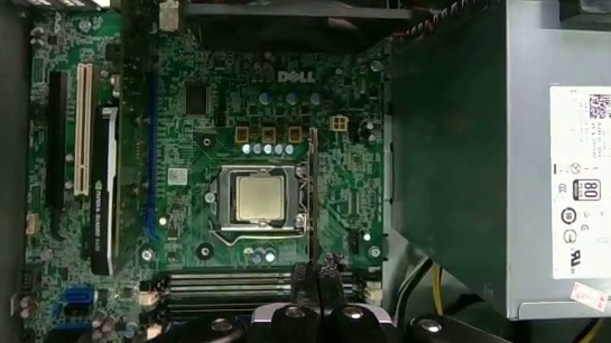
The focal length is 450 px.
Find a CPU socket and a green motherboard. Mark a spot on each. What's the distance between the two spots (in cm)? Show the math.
CPU socket: pixel (258, 195), depth: about 30.5 cm
Green motherboard: pixel (223, 139), depth: about 30.9 cm
Gap across the image: about 4.5 cm
Depth gap = 30.9 - 30.5 = 0.4 cm
Total distance = sqrt(gap across the image^2 + depth gap^2) = sqrt(4.5^2 + 0.4^2) = 4.5 cm
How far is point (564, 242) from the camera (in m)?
0.178
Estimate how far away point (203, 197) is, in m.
0.307
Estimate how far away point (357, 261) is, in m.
0.314
